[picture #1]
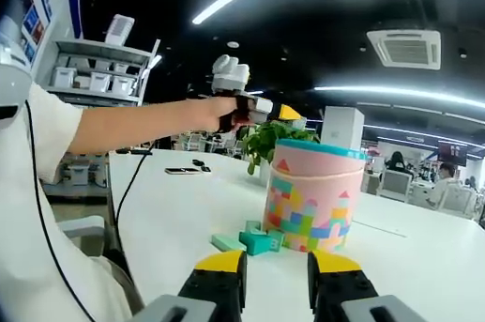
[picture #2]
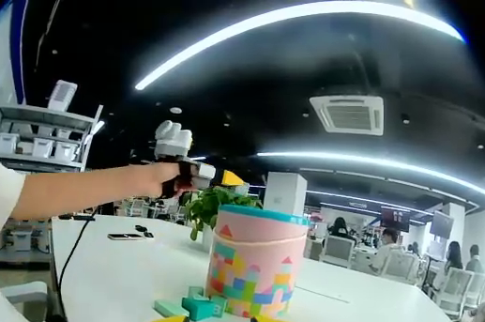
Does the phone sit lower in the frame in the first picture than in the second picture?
No

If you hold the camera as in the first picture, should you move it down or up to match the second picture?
Up

